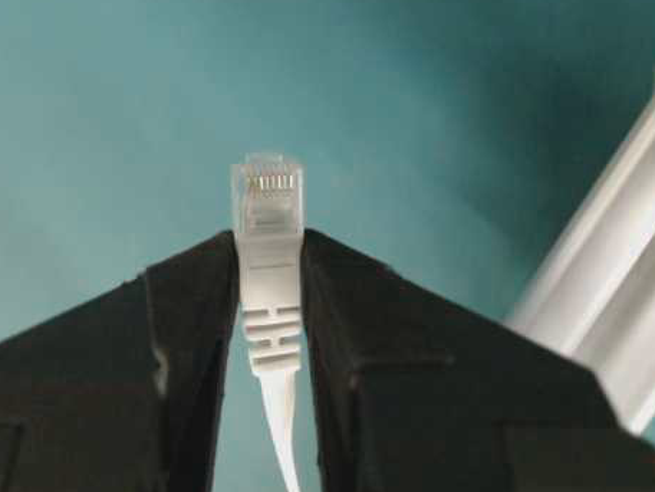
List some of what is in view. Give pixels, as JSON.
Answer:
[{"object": "cable", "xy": [272, 239]}]

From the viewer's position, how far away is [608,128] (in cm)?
20.5

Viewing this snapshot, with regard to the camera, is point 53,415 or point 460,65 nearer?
point 53,415

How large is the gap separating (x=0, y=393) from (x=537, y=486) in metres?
0.04

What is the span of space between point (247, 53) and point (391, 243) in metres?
0.06

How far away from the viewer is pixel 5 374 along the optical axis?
80 mm

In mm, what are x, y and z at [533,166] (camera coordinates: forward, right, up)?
(209, 45, 18)

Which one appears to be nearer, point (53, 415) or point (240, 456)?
point (53, 415)

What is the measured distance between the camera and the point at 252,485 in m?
0.23

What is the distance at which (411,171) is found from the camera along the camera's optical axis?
0.21 m

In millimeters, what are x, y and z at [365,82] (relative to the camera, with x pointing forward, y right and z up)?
(217, 9, 38)

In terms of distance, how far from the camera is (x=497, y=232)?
0.21m

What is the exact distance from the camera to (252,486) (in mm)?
225

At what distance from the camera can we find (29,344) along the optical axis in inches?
3.42

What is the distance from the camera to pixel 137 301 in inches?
3.94

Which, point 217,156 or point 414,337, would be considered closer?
point 414,337

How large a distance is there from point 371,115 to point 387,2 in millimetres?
26

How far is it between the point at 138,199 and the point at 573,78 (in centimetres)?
10.6
